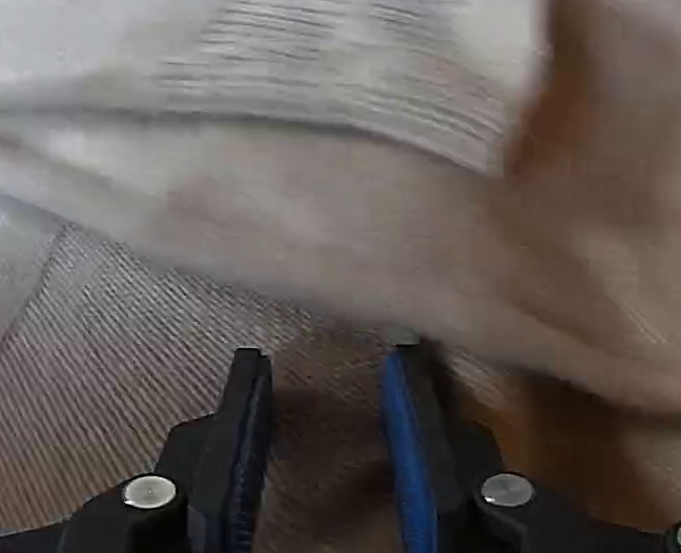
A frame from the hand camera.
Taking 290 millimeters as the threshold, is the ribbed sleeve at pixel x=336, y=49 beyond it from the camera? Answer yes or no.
No.

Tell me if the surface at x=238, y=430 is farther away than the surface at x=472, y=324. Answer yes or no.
No.

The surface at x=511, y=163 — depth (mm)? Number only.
133

